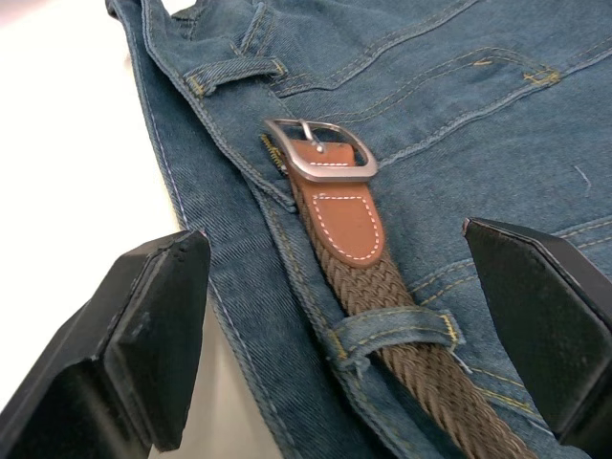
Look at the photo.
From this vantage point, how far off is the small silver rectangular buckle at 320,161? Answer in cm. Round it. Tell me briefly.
The distance between the lens and the small silver rectangular buckle at 320,161 is 15 centimetres.
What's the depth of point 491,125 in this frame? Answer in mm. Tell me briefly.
Seen from the camera, point 491,125 lies at a depth of 170 millimetres.
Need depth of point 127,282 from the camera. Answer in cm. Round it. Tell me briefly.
Point 127,282 is at a depth of 7 centimetres.
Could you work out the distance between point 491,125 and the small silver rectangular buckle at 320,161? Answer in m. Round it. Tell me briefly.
distance from point 491,125 to the small silver rectangular buckle at 320,161 is roughly 0.09 metres
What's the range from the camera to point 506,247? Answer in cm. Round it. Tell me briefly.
The estimated depth of point 506,247 from the camera is 8 centimetres.
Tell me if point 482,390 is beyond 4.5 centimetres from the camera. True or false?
True
